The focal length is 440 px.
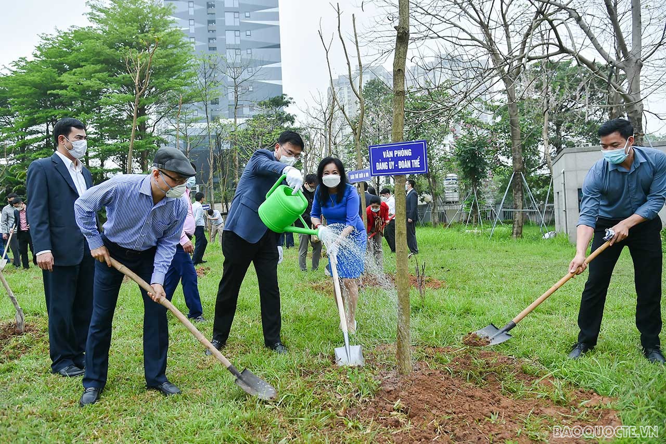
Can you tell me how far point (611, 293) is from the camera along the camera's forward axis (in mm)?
5332

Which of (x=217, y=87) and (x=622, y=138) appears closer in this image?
(x=622, y=138)

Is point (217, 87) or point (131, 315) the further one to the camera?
point (217, 87)

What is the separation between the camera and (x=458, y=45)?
767cm

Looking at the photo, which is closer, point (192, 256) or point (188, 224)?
point (188, 224)

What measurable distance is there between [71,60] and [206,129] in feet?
21.8

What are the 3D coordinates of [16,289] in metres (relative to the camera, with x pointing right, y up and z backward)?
(-4.79, -1.02, -6.67)

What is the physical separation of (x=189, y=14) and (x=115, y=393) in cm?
4736

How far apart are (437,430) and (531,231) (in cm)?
1420

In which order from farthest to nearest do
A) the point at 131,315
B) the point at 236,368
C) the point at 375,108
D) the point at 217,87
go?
1. the point at 217,87
2. the point at 375,108
3. the point at 131,315
4. the point at 236,368

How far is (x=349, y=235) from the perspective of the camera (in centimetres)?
384

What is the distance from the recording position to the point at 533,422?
8.02 ft

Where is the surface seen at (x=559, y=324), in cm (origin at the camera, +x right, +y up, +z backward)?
(214, -96, -416)

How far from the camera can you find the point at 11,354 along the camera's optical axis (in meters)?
3.75

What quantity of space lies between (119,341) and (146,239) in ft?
5.64

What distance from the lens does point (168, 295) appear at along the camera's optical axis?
167 inches

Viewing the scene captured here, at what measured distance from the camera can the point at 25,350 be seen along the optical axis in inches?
153

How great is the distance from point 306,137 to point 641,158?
14703mm

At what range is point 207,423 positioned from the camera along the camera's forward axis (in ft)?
8.09

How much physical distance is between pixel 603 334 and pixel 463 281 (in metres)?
2.69

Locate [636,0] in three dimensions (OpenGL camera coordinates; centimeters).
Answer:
(582, 424, -846)

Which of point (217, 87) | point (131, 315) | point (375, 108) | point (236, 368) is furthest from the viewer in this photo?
point (217, 87)

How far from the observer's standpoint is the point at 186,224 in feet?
19.2
